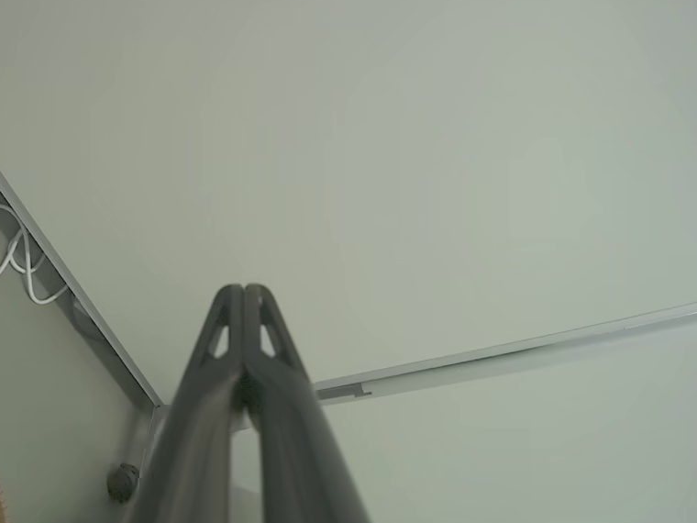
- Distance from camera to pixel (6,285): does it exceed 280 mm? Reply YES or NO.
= YES.
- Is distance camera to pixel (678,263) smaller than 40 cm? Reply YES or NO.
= NO.
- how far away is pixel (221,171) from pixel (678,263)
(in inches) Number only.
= 29.8
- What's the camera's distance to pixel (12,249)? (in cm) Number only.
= 65.6
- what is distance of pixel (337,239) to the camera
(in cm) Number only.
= 72.6
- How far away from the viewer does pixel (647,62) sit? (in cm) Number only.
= 64.5
